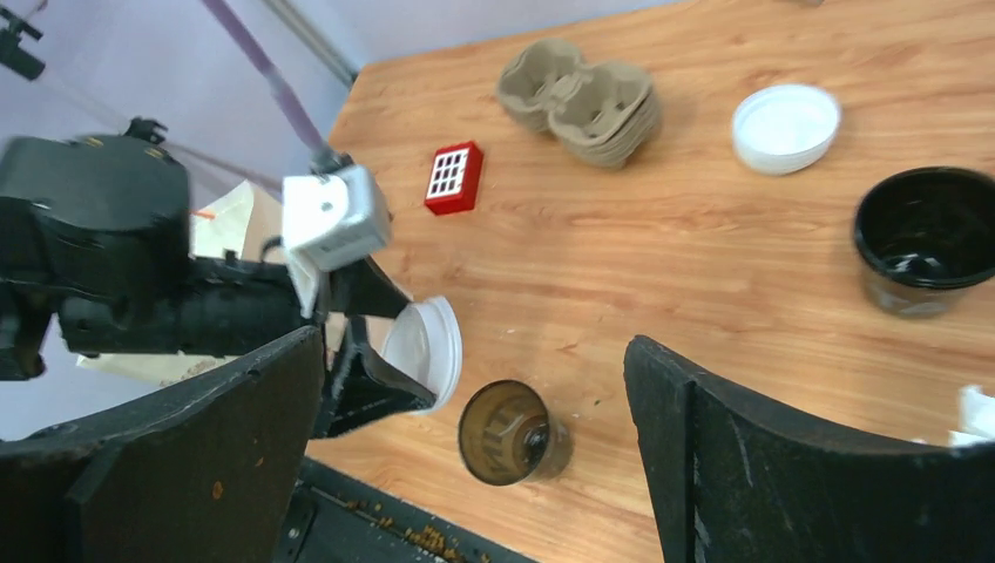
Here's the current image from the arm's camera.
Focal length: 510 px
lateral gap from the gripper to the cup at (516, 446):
Right 30 millimeters
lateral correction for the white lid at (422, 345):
Left
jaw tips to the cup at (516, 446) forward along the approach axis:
111 millimeters
